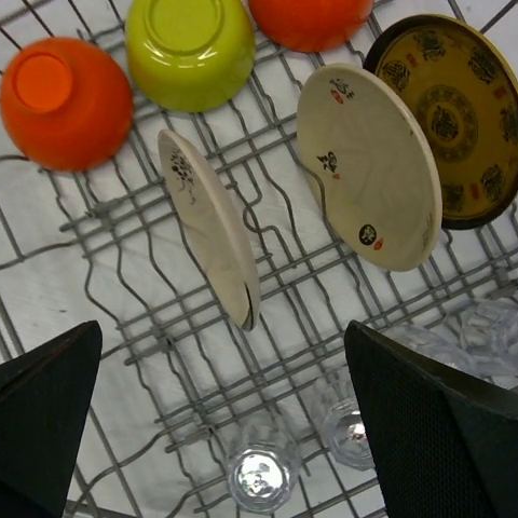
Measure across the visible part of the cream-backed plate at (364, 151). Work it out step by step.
True size ≈ 14.4 cm
Edges: (321, 68), (419, 265)
Size in pixels = √((419 − 321)² + (265 − 68)²) = 220 px
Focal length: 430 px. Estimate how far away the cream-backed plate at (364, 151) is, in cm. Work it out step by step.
Depth = focal length × true size / size in pixels = 430 × 14.4 / 220 = 28.1 cm
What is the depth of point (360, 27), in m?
0.36
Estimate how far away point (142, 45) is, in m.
0.32
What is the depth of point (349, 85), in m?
0.28
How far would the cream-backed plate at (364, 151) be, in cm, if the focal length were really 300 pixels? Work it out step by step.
Depth = focal length × true size / size in pixels = 300 × 14.4 / 220 = 19.6 cm
